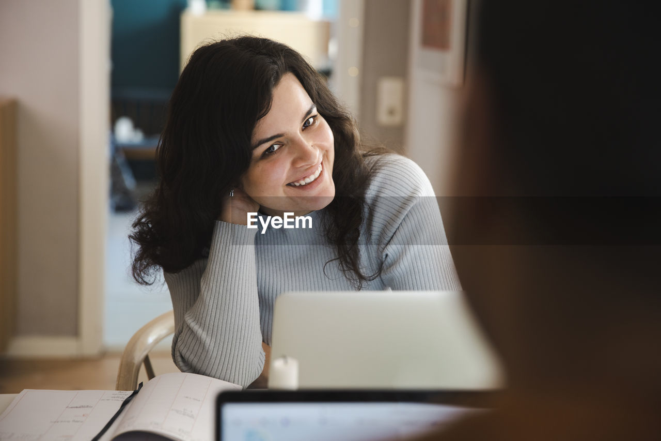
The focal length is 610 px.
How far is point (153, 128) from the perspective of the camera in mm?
4832

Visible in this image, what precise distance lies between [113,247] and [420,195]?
2.81 meters

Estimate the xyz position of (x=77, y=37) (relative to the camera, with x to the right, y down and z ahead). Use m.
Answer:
(-0.80, -0.58, 1.92)

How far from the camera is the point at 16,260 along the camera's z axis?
2010 millimetres

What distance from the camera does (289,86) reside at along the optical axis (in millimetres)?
857

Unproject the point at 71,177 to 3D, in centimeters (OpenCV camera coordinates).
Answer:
(-85, -14, 199)

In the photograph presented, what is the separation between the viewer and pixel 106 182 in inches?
81.7

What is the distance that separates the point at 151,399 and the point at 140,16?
15.3ft

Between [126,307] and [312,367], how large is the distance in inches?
87.9

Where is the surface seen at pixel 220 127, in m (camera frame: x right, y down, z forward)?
(-0.15, -0.12, 0.81)

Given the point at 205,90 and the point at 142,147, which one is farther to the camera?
the point at 142,147

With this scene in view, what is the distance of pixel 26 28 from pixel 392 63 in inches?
46.2

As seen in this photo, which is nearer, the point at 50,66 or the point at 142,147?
the point at 50,66

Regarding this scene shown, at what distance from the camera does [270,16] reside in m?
4.59

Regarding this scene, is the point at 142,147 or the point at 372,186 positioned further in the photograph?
the point at 142,147

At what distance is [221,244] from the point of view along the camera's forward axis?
90 cm

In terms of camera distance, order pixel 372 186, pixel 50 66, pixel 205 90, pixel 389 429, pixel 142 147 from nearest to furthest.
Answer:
1. pixel 389 429
2. pixel 205 90
3. pixel 372 186
4. pixel 50 66
5. pixel 142 147

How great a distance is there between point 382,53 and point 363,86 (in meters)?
0.13

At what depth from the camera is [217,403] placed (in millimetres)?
299

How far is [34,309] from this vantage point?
6.70 ft

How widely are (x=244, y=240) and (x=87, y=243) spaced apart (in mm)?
1317

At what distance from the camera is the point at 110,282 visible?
282cm

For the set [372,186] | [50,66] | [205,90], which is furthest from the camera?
[50,66]
